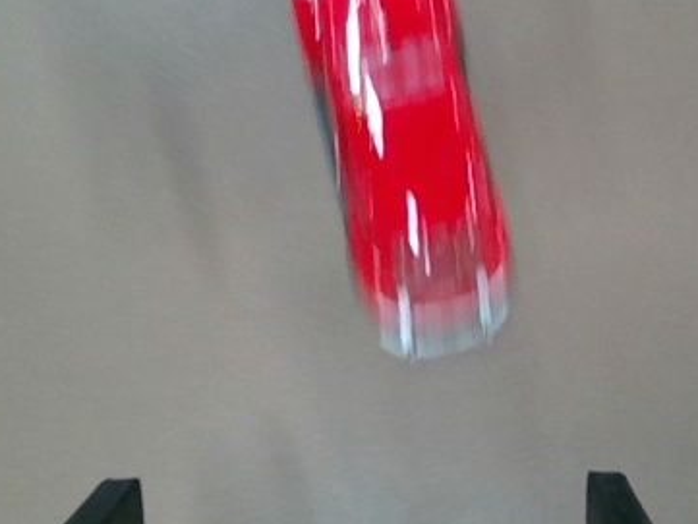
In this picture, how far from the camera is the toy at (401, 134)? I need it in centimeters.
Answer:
19.2 centimeters, roughly.
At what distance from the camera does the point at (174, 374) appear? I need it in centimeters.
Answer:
Its depth is about 23.8 centimeters.
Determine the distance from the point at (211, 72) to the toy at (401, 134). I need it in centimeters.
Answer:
It's about 6.8 centimeters.
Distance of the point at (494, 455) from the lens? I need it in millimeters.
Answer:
I'd say 242 millimeters.
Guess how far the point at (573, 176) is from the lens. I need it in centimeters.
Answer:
23.0 centimeters, roughly.
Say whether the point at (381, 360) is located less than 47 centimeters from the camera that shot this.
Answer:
Yes.
